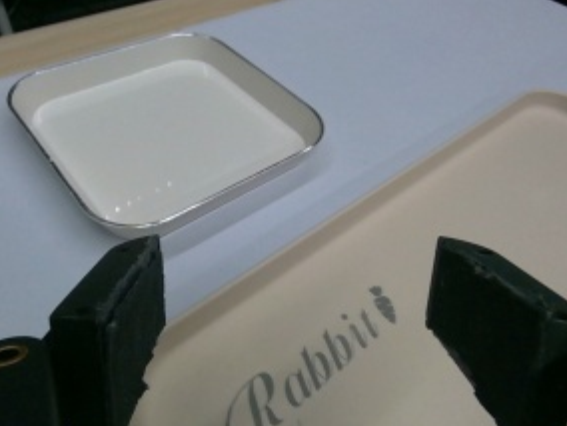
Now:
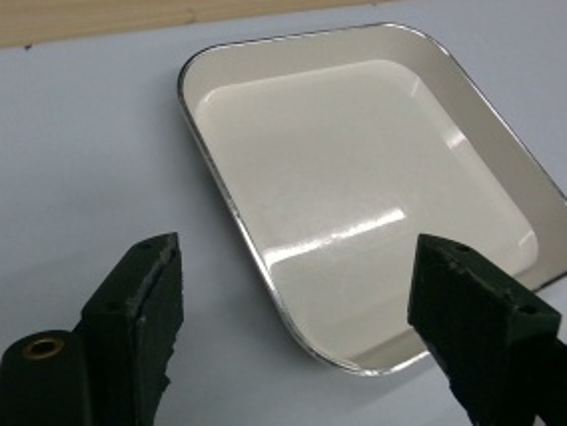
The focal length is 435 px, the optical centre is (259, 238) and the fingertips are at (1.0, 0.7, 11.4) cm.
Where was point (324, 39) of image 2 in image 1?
[127, 53]
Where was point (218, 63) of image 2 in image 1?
[42, 83]
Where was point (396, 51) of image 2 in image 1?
[186, 51]
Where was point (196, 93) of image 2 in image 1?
[29, 109]
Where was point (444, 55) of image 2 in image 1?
[217, 43]
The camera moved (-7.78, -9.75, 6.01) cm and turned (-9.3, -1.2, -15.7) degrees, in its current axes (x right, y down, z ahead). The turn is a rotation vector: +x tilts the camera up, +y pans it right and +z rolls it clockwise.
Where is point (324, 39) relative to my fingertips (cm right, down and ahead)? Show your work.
Match in image 1: (127, 53)
Lens distortion: small
With the camera's turn undone = (127, 53) rotated by (9.3, 1.2, 15.7) degrees = (195, -67)
Shift in x = 195 - 324 = -129 px
Pixels from centre = 195 - 259 = -64 px
Depth = (focal length · move right - pixels from centre · move ahead) / shift = (435 · (-7.78) - (-64) · 6.01) / (-129) = (-3384.3 - (-384.64)) / (-129) = -2999.66 / (-129) = 23.3 cm
Right of the camera = (x - centre x) · depth / focal length = (324 - 259) · 23.3 / 435 = 3.5 cm
Down from the camera = (y - centre y) · depth / focal length = (39 - 238) · 23.3 / 435 = -10.7 cm
Offset = (right, down, depth) - fingertips = (3.5, -10.7, 23.3) - (1.0, 0.7, 11.4) = (2.5, -11.4, 11.9) cm
If I closed now, would that point be between the fingertips? no
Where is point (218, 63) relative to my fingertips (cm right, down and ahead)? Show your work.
Match in image 1: (42, 83)
Lens distortion: small
With the camera's turn undone = (42, 83) rotated by (9.3, 1.2, 15.7) degrees = (99, -57)
Shift in y = -57 - 63 = -120 px
Pixels from centre = -57 - 238 = -295 px
Depth = (focal length · move down - pixels from centre · move ahead) / shift = (435 · (-9.75) - (-295) · 6.01) / (-120) = (-4241.25 - (-1772.95)) / (-120) = -2468.3 / (-120) = 20.6 cm
Right of the camera = (x - centre x) · depth / focal length = (218 - 259) · 20.6 / 435 = -1.9 cm
Down from the camera = (y - centre y) · depth / focal length = (63 - 238) · 20.6 / 435 = -8.3 cm
Offset = (right, down, depth) - fingertips = (-1.9, -8.3, 20.6) - (1.0, 0.7, 11.4) = (-2.9, -9.0, 9.2) cm
If I closed now, would that point be between the fingertips? no
